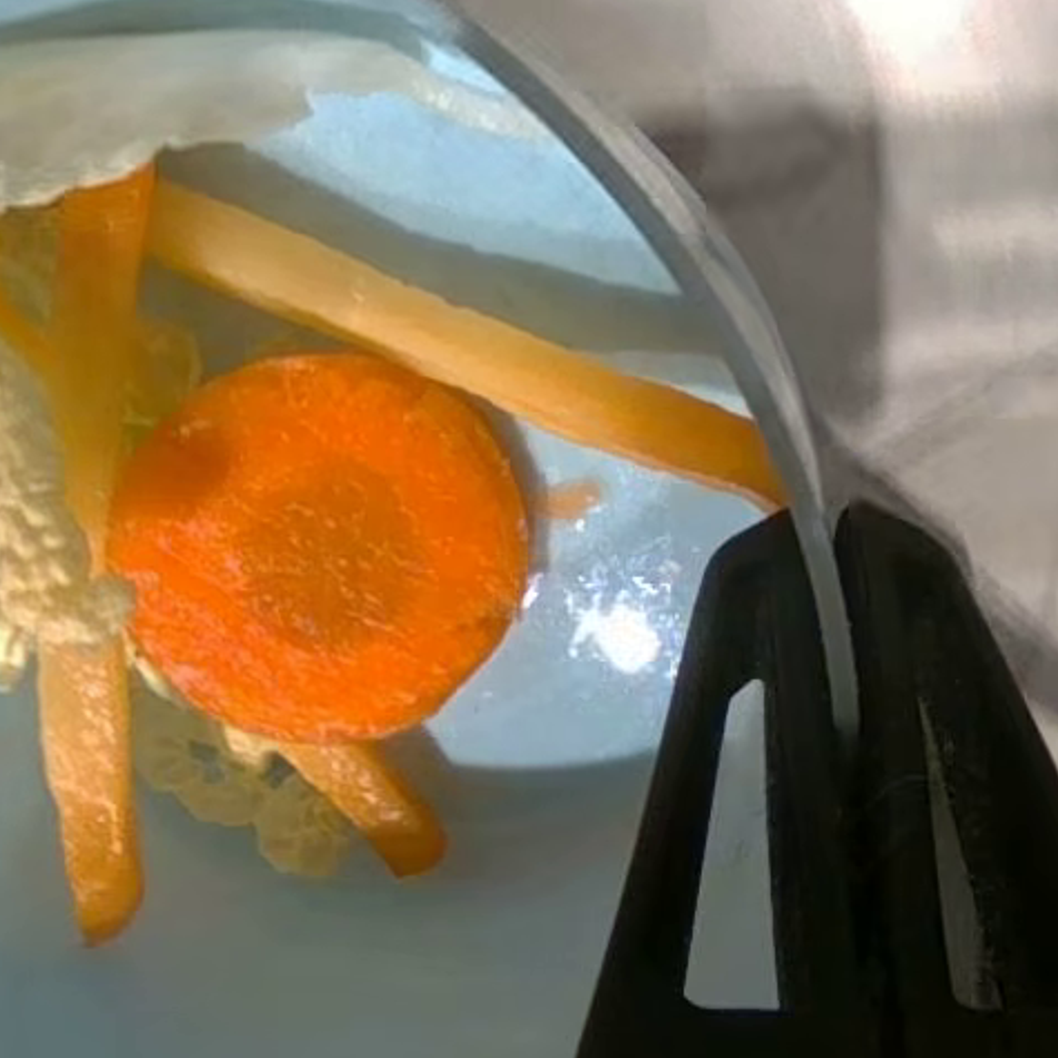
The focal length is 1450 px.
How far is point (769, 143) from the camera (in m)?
0.54
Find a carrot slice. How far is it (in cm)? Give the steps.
Position in the image: (315, 504)
Edge pixels: (176, 688), (465, 400)
Span in the image = sqrt((465 - 176)**2 + (688 - 400)**2) = 408 px
True span ~ 3.4 cm
Distance from the camera = focal length * true span / span in the image = 1450 * 3.4 / 408 = 12.1 cm
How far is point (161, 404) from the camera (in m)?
0.12
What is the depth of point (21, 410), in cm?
10.9
